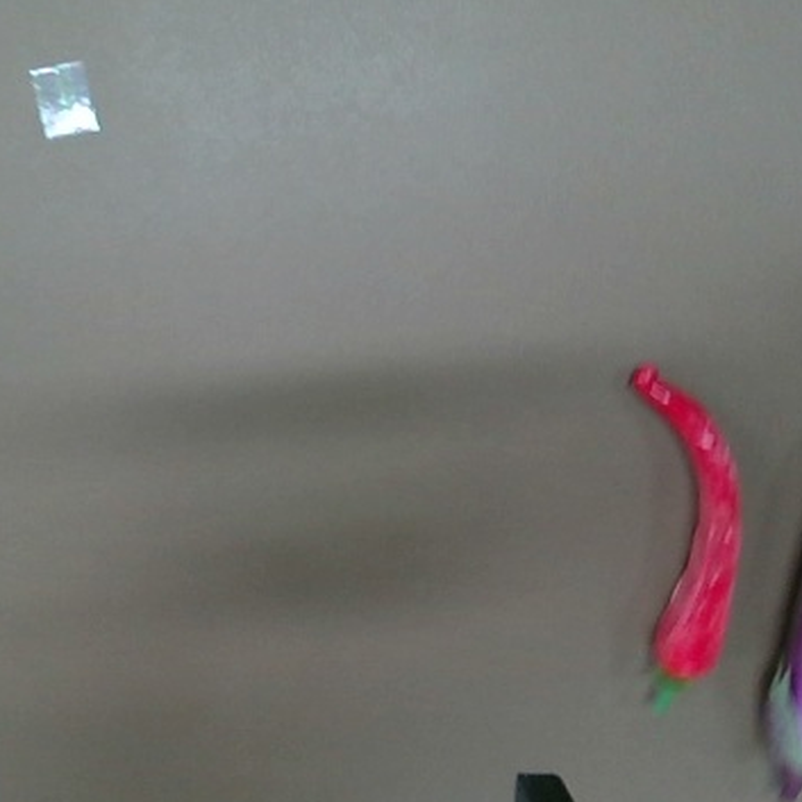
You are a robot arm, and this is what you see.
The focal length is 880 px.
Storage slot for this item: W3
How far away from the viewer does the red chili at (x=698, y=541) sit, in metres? 0.431 m
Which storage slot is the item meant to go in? The item is meant to go in slot W3.
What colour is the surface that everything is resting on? The surface is a dull grey.
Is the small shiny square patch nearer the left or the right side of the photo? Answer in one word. Left
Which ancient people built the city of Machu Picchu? Machu Picchu was built by the Inca.
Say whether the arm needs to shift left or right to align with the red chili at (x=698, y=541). right
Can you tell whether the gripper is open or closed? No, only a small dark tip shows at the bottom edge, so it isn't clear whether the gripper is open or closed.
